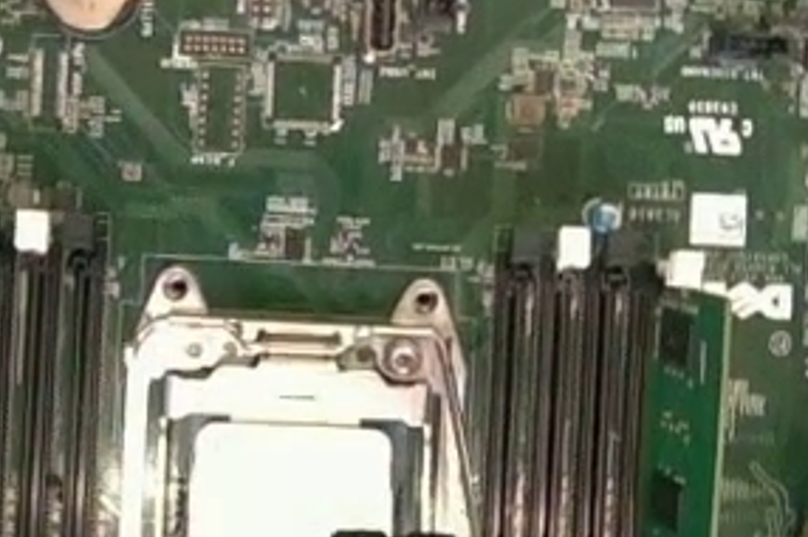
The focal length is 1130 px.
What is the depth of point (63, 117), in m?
0.252
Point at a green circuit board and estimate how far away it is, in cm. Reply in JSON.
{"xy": [283, 83], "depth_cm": 25.4}
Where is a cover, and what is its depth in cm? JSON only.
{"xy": [283, 357], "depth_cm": 24.6}
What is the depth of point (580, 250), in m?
0.236
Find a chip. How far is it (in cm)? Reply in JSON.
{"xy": [283, 501], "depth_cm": 24.4}
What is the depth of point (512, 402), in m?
0.250
